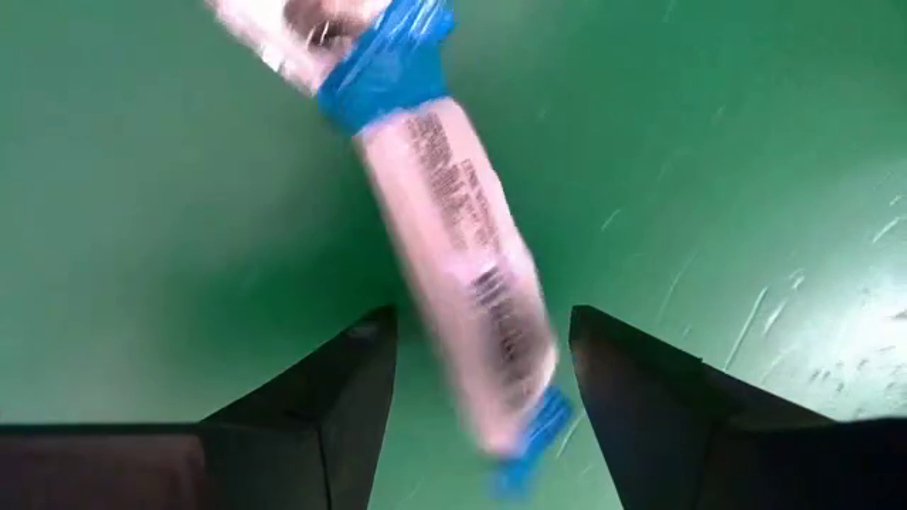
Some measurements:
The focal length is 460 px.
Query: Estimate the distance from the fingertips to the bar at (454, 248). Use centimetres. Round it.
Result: 3cm
